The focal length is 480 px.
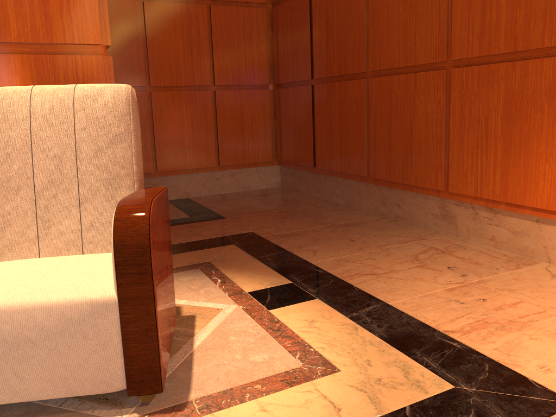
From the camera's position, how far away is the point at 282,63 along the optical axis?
481cm

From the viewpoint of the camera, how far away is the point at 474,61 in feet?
9.03

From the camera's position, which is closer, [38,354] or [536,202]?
[38,354]

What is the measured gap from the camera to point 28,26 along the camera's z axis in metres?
2.07

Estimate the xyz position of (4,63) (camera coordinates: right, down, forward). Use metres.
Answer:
(-1.17, -0.53, 2.05)

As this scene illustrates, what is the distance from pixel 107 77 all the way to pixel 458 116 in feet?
6.50

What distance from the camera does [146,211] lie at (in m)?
1.38

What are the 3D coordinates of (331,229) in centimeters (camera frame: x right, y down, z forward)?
(37, 28, 337)

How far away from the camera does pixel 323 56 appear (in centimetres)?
412

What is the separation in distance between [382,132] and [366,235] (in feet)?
2.70

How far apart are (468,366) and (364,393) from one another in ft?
1.26

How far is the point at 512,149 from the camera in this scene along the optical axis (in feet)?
8.45

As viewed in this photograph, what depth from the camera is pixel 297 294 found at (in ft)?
7.31

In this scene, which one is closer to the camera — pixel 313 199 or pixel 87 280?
pixel 87 280

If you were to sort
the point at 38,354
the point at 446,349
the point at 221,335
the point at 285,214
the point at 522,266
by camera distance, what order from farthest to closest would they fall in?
the point at 285,214, the point at 522,266, the point at 221,335, the point at 446,349, the point at 38,354

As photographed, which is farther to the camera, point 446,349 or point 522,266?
point 522,266

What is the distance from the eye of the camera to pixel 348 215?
12.4 ft

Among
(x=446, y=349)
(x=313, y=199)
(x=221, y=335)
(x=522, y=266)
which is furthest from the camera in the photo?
(x=313, y=199)

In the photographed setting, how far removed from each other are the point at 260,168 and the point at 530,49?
3093 mm

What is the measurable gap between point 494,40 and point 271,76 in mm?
2736

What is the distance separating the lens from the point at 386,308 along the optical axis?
2.03 meters

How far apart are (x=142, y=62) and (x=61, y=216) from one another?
3027 mm

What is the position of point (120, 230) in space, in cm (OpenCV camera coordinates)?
(-44, 12, 134)
